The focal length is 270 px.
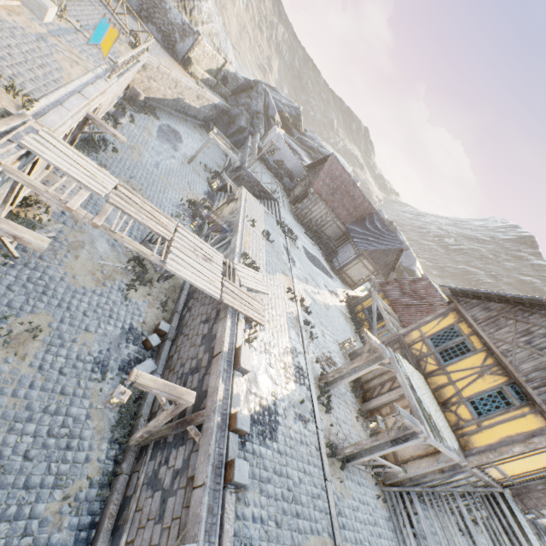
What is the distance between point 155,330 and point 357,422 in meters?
9.12

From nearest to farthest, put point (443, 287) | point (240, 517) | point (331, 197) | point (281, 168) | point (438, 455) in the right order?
point (240, 517), point (438, 455), point (443, 287), point (331, 197), point (281, 168)

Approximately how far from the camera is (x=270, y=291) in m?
12.6

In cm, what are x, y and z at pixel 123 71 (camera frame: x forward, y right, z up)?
(1459, -800, 1078)

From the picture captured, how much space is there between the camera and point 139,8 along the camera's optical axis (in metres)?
23.8

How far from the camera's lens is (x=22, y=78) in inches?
324

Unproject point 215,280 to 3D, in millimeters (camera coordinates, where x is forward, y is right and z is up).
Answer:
(9312, -1964, -247)

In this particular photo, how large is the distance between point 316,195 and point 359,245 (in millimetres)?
5889

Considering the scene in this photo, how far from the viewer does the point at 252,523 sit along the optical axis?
5664mm

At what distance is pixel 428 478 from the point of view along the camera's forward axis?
9.93 m

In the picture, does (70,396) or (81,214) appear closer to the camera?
(81,214)

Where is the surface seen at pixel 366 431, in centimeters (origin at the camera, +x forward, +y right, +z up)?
(747, 256, -433)

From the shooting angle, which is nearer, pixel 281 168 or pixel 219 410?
pixel 219 410

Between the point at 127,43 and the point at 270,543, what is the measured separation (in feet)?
84.4

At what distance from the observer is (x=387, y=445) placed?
8547 millimetres

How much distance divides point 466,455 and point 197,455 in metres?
9.33

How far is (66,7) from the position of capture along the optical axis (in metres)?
13.2

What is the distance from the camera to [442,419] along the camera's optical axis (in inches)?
388

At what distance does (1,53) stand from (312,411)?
15.0 meters

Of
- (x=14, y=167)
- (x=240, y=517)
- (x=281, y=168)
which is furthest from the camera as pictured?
(x=281, y=168)

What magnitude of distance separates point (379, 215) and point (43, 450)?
2866cm

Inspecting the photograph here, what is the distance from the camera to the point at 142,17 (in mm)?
24141
